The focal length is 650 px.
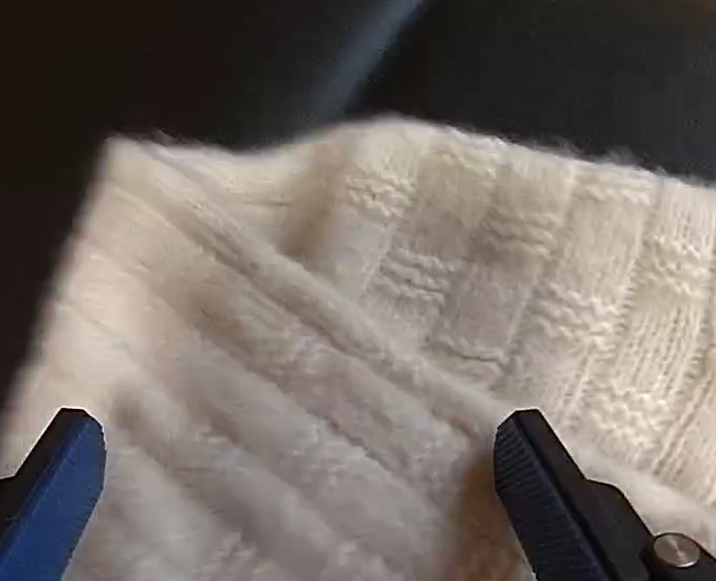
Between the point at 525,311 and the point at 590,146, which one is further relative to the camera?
the point at 590,146

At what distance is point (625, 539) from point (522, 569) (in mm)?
35

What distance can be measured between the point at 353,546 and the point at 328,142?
0.105 m

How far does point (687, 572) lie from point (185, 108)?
0.731 ft

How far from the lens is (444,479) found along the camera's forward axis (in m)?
0.121

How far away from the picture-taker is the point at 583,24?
0.208m

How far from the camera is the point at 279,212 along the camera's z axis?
0.163 m

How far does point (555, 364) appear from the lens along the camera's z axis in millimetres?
140

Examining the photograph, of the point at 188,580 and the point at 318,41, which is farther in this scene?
the point at 318,41

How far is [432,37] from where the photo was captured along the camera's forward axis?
222 mm

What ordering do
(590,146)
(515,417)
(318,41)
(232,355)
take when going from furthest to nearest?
(318,41) → (590,146) → (232,355) → (515,417)

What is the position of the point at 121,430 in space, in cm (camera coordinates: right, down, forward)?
(-5.2, 3.2, 13.7)

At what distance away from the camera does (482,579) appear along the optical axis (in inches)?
4.40

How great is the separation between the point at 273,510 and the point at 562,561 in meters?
0.060

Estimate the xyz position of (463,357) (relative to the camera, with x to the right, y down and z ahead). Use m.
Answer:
(0.023, 0.015, 0.142)

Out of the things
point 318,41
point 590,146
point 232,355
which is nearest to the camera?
point 232,355

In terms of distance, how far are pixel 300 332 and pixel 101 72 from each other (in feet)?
0.623

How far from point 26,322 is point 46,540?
13.8 cm

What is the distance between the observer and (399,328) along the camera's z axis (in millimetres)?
146

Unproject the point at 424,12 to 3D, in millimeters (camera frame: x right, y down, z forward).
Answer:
(27, -104, 229)

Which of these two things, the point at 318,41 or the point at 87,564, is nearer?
the point at 87,564

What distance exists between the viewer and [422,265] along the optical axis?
0.509 feet

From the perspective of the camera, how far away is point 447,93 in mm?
209
